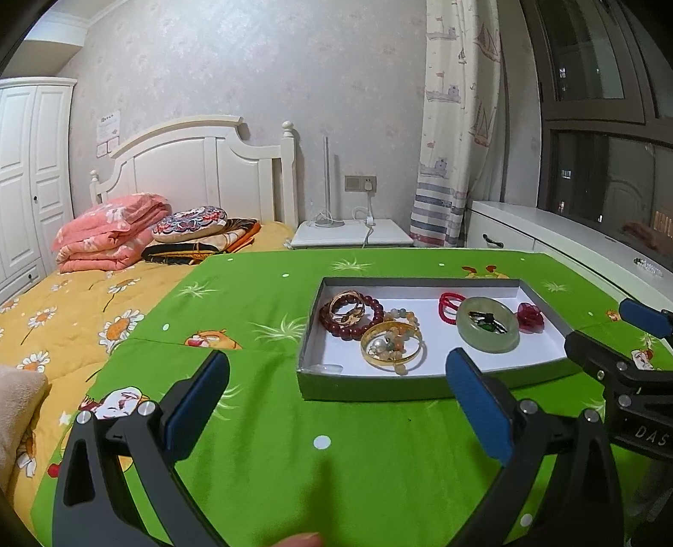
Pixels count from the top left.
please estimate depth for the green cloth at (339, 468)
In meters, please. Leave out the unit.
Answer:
0.14
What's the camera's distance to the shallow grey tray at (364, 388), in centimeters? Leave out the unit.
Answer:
18
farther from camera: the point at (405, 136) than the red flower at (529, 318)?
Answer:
Yes.
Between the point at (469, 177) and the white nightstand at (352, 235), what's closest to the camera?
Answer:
point at (469, 177)
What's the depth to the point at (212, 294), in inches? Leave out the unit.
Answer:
14
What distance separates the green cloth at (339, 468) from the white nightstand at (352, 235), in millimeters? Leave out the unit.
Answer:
1070
